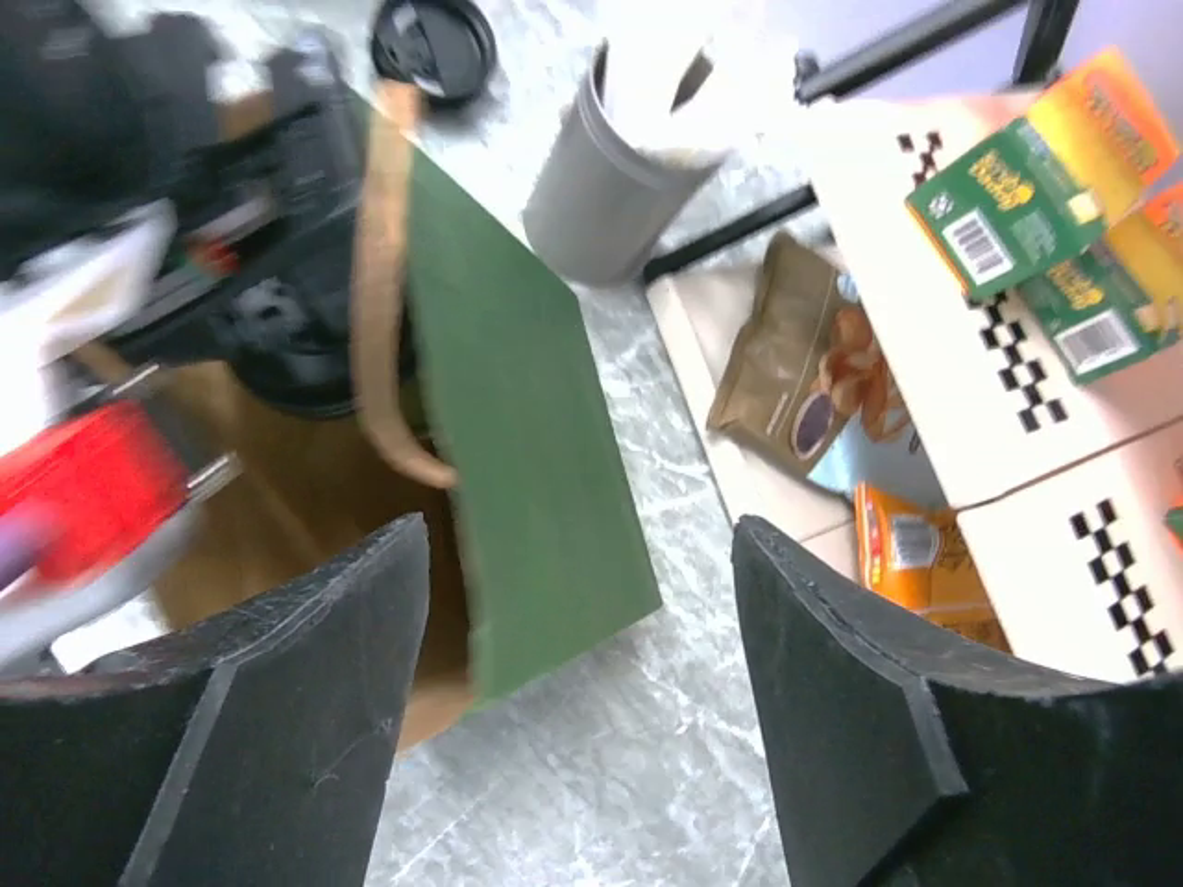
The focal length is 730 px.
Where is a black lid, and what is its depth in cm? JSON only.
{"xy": [433, 45], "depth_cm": 55.5}
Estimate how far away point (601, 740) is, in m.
0.487
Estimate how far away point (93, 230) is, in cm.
14.6
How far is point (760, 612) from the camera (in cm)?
12.3
